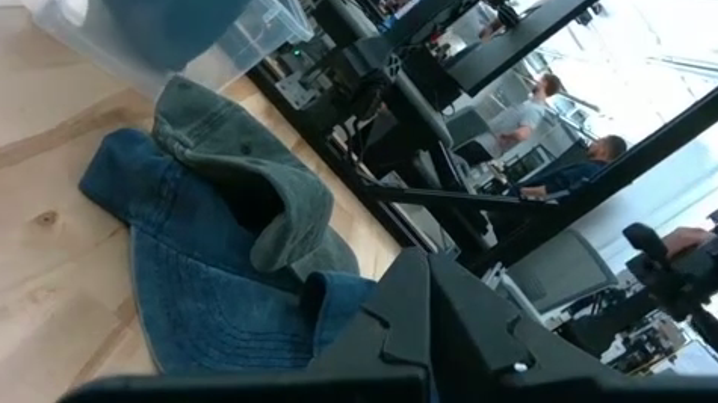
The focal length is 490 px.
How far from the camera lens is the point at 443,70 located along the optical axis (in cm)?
116.7

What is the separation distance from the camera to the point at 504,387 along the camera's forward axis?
0.057 metres

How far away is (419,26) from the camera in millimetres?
676

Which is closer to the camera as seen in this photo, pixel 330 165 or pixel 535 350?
pixel 535 350

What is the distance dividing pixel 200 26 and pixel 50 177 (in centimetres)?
22.7

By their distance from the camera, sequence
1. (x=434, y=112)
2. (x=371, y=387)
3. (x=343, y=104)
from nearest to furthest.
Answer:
(x=371, y=387) < (x=343, y=104) < (x=434, y=112)

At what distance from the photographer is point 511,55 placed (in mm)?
1087

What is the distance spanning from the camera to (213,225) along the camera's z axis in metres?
0.312

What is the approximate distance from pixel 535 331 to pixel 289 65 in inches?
32.40

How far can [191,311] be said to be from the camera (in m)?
0.267

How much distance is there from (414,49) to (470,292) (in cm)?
67.3

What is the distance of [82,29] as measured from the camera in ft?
1.103

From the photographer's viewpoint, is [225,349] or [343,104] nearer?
[225,349]

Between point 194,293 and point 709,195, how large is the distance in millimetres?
4417

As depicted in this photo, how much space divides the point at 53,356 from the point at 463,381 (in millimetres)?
187

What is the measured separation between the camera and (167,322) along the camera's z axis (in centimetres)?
25.1

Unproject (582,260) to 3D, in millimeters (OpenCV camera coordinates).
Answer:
(985, 259, 2104)

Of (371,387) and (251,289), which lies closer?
(371,387)

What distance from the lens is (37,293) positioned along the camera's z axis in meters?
0.208

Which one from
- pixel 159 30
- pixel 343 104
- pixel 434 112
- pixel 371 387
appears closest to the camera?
pixel 371 387

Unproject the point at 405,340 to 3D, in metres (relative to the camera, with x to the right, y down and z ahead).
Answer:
(0.006, 0.019, 0.066)

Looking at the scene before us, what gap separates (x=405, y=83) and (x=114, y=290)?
35.90 inches

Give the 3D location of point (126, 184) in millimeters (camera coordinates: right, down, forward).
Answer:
(-129, -10, 279)
